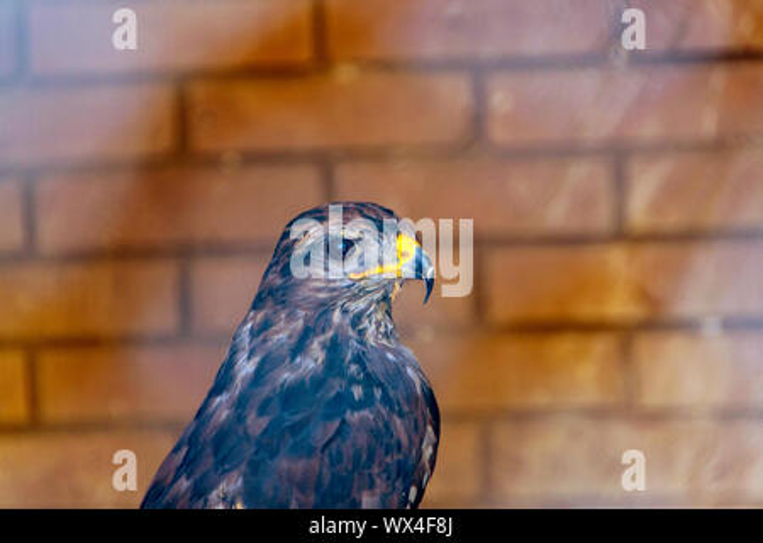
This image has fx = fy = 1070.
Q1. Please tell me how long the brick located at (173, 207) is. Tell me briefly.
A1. It comes to about 7.9 in.

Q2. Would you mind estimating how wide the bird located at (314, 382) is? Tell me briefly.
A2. Just about 5.8 in.

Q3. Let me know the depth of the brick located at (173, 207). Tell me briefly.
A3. Depth: 30.0 in.

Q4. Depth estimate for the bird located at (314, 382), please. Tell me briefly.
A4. The depth is 27.6 in.

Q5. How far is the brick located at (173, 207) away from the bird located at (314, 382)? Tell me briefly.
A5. 6.7 in or so.

